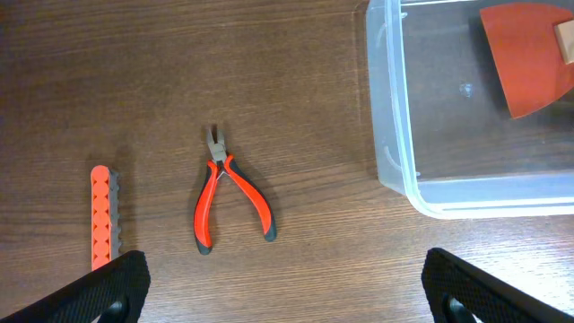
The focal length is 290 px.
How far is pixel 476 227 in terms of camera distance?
0.847 feet

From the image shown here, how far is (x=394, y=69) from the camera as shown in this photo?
16.3 centimetres

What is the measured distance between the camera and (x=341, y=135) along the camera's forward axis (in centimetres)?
26.2

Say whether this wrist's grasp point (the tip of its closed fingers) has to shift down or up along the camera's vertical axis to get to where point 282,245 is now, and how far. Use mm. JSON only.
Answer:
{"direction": "down", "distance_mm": 41}

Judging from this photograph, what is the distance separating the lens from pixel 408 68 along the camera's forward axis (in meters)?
0.26

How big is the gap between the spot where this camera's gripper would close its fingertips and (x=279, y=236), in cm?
17.0

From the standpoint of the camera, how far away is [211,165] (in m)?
0.26

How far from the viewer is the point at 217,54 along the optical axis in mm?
266

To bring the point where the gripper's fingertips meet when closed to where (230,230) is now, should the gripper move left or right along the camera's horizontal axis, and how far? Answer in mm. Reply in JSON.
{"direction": "left", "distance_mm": 51}

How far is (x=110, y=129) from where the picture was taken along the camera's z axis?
10.51 inches

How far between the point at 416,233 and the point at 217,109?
211 millimetres

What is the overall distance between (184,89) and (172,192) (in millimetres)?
95

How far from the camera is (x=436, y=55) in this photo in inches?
10.29

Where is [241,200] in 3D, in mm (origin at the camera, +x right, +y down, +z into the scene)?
(-42, 35, 263)

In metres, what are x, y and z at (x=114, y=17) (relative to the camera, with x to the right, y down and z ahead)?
(-0.162, -0.135, 0.269)

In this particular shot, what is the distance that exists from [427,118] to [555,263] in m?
0.17

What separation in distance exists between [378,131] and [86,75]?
0.889 ft

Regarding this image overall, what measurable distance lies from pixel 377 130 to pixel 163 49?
0.21 m

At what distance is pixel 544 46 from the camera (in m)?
0.24

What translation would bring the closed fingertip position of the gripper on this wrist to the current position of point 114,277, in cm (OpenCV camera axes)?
(-4.6, -0.3, -1.8)

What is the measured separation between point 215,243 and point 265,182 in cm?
7.1

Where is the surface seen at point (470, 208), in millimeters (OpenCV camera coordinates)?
(109, 28, 172)
